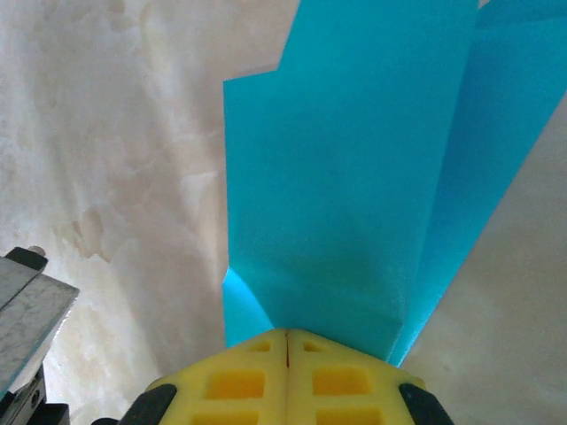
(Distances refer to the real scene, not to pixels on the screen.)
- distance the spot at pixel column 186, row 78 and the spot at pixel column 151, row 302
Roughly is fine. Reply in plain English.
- The direct distance between the spot at pixel column 186, row 78 and the spot at pixel column 151, row 302 works out to 0.09 m.
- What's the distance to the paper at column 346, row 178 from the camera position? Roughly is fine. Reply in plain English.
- From the viewpoint of this photo, the paper at column 346, row 178 is 0.07 m away.
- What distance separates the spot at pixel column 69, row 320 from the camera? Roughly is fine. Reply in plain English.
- The spot at pixel column 69, row 320 appears at a camera distance of 0.22 m.
